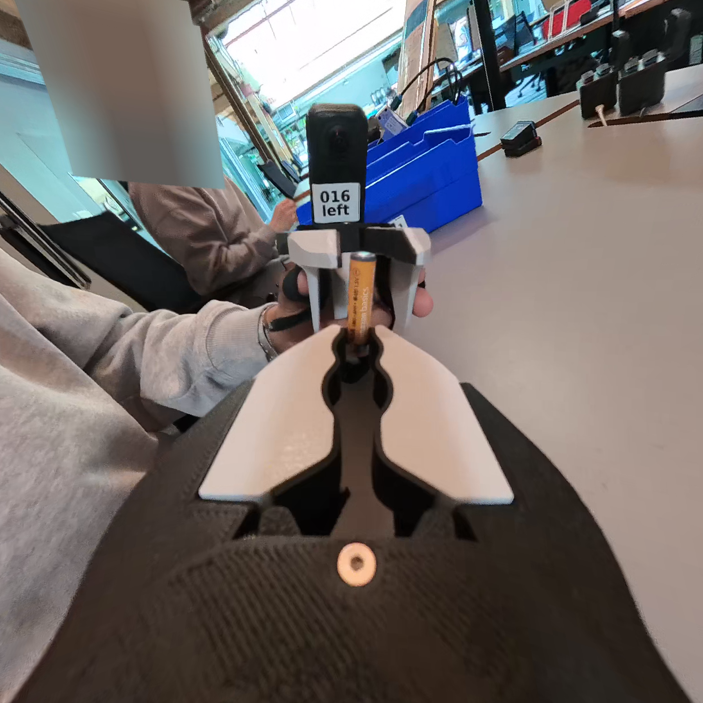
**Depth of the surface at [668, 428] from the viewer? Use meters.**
0.15 meters.

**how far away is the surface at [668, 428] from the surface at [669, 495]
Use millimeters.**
34 millimeters.

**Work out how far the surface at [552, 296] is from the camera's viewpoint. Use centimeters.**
25 centimeters.

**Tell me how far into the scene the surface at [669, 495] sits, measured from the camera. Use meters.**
0.13 meters.

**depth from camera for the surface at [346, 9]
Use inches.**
188 inches.

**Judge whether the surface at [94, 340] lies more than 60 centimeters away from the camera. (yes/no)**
No.

